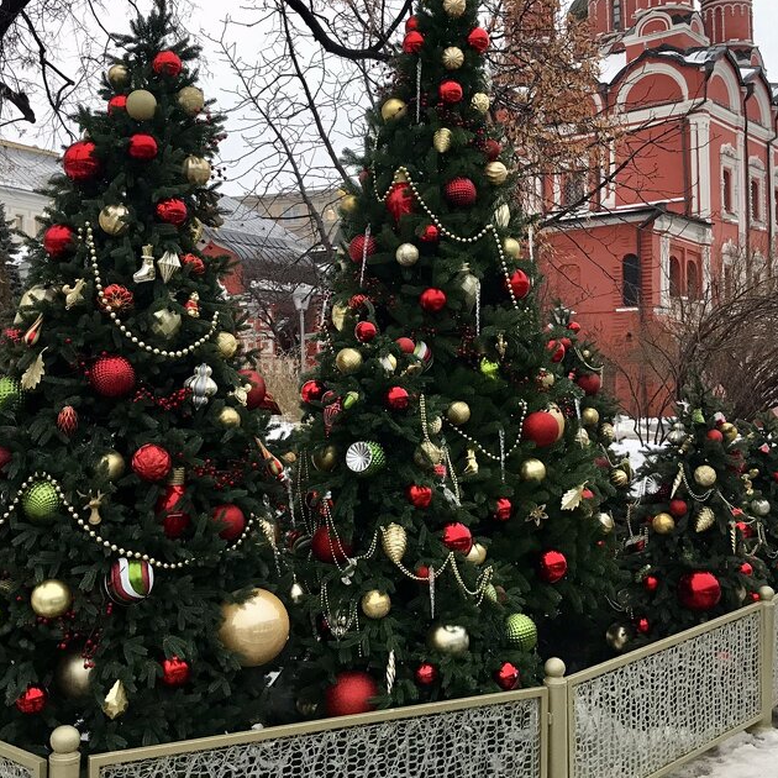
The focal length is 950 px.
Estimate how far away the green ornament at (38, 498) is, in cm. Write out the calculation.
Endpoints: (41, 479), (40, 522)
True size ≈ 16.1 cm
Apparent size = √((41 - 40)² + (522 - 479)²) = 43 px
Depth = focal length · true size / apparent size = 950 · 16.1 / 43 = 355.7 cm
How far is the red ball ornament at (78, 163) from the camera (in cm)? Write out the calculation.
Endpoints: (81, 140), (80, 181)
True size ≈ 16.6 cm
Apparent size = √((81 - 80)² + (181 - 140)²) = 41 px
Depth = focal length · true size / apparent size = 950 · 16.6 / 41 = 384.6 cm
